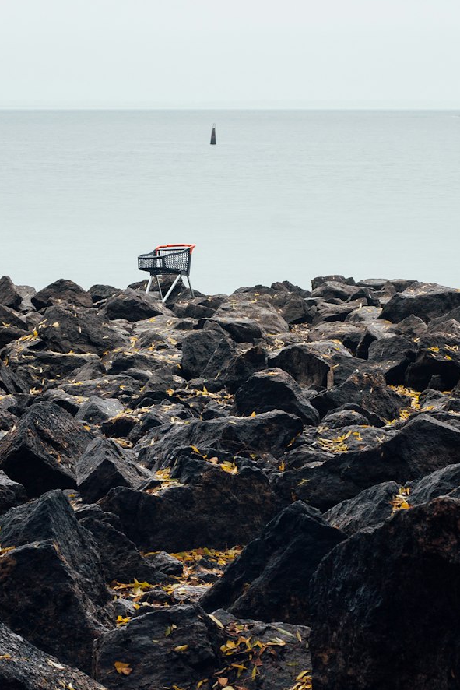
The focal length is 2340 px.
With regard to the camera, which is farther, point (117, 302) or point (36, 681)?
point (117, 302)

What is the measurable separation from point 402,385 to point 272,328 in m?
13.8

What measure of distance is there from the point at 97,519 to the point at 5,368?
1919 cm

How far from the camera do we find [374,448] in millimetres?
24232

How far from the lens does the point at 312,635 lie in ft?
52.0

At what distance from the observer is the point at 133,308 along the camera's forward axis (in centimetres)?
5896

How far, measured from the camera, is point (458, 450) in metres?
24.6

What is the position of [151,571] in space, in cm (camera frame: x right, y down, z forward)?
(-74, 213, 2196)

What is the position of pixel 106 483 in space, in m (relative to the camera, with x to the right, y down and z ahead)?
(-1.32, 1.48, 24.96)

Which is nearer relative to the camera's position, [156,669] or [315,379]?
[156,669]

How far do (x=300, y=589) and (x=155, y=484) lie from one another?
6.11 meters

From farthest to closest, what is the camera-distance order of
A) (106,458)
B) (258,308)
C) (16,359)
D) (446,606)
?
(258,308), (16,359), (106,458), (446,606)

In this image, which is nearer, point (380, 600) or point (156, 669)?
point (380, 600)

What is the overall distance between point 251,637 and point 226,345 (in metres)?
22.1

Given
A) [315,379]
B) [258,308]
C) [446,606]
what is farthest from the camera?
[258,308]

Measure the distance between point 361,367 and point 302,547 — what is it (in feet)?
62.0

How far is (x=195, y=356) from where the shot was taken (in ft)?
137

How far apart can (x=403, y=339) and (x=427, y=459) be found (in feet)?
54.5

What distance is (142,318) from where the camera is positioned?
58764 millimetres

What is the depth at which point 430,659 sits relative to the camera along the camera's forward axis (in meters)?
14.1

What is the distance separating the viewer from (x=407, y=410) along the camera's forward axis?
3375cm

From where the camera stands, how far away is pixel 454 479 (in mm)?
19568

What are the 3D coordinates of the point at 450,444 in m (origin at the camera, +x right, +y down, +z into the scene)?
(2.32, 1.04, 24.54)
